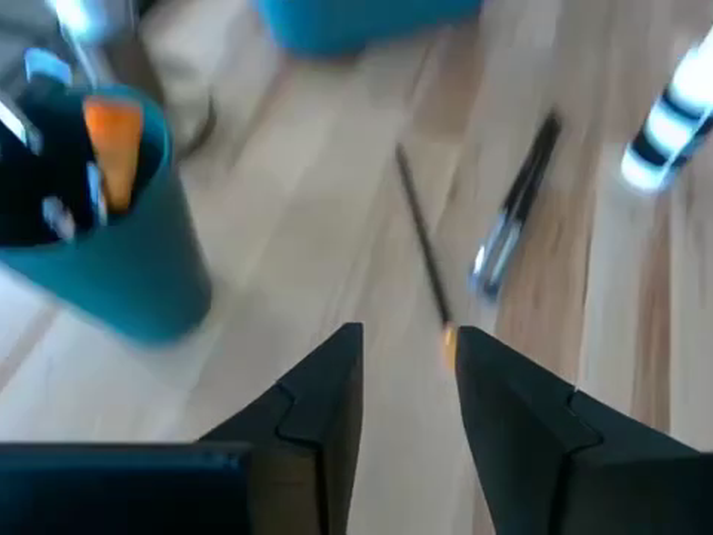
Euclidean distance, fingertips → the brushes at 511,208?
The distance separating the brushes at 511,208 from the fingertips is 8.0 inches.
